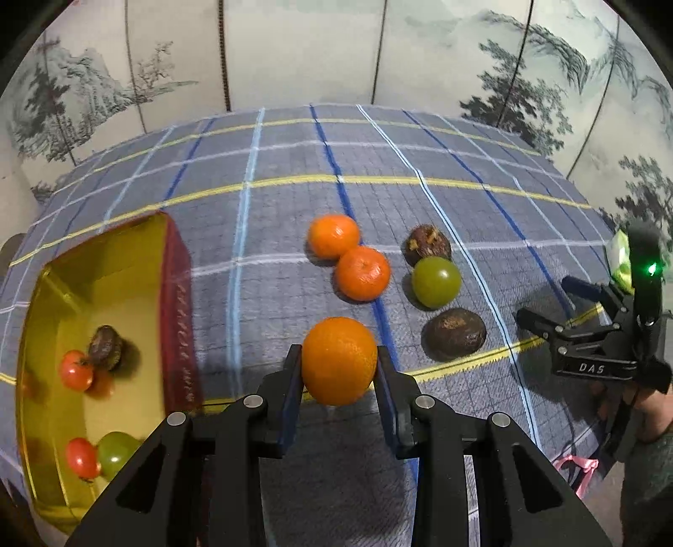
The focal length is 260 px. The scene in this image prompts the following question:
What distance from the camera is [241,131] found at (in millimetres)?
363

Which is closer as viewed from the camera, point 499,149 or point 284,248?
point 284,248

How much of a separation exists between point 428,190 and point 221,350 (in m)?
0.271

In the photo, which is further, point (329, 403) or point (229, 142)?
point (229, 142)

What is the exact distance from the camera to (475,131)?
0.475 m

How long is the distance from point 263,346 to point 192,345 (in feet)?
0.165

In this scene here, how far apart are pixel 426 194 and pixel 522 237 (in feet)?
0.431

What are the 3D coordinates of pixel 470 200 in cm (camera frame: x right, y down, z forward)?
(16.6, -10.4, 27.8)

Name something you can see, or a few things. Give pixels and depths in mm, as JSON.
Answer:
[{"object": "green tomato", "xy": [435, 281], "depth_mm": 166}, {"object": "open toffee tin", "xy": [177, 303], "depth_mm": 143}, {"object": "dark brown fruit", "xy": [428, 246], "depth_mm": 194}, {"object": "plaid tablecloth", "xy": [295, 202], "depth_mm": 246}, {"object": "mandarin", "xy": [339, 361], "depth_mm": 95}]

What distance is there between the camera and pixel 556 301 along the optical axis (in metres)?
0.197

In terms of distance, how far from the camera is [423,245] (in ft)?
0.642

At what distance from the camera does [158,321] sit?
0.111m

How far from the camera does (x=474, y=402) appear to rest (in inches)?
5.69

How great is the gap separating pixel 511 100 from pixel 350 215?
0.959m

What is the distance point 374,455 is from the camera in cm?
12.2

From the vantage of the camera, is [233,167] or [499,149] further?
[499,149]

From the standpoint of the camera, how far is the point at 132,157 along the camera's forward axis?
330 millimetres

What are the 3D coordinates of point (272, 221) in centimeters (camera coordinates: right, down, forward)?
(-5.9, -5.8, 22.9)
